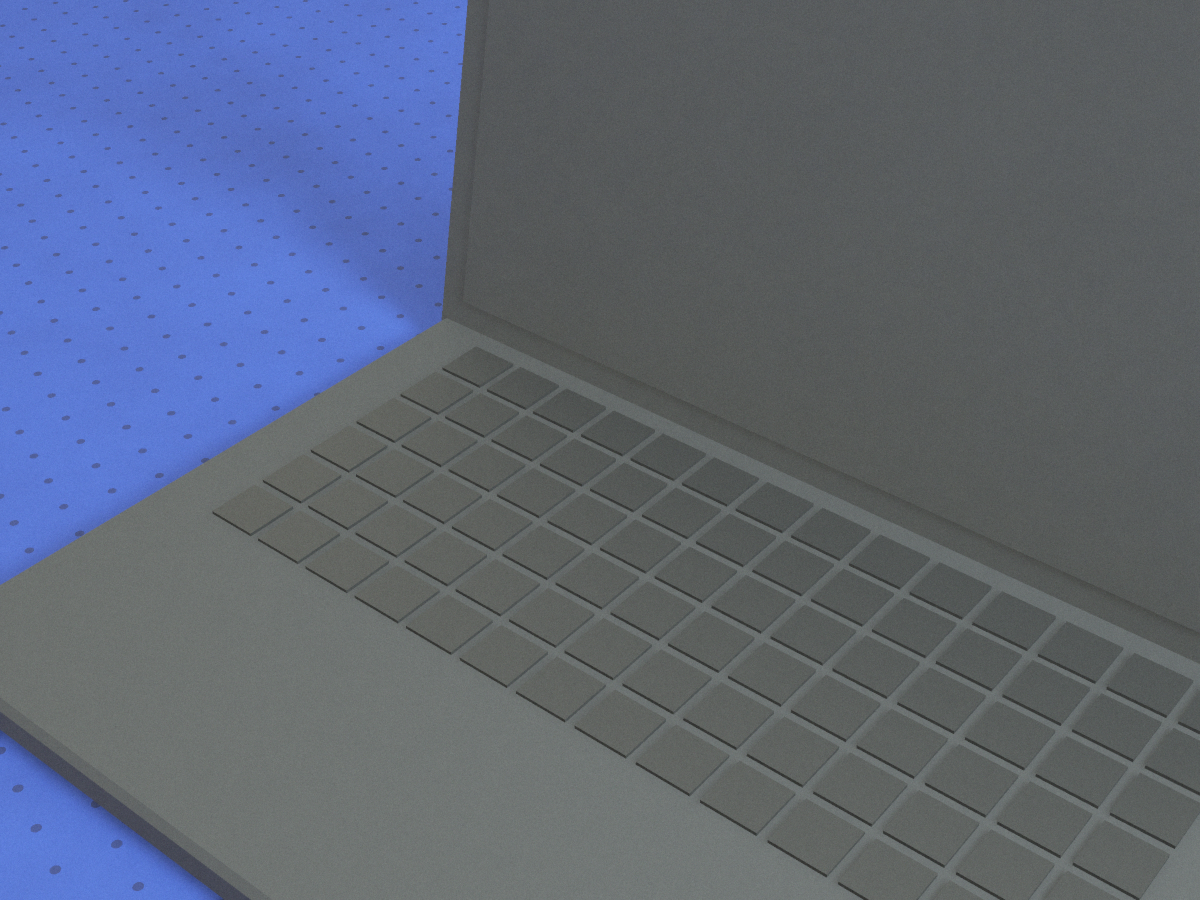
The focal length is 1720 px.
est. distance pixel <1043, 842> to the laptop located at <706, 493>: 0.147 meters.
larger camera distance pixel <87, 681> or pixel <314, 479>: Pixel <314, 479>.
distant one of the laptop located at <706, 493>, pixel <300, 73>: Pixel <300, 73>.
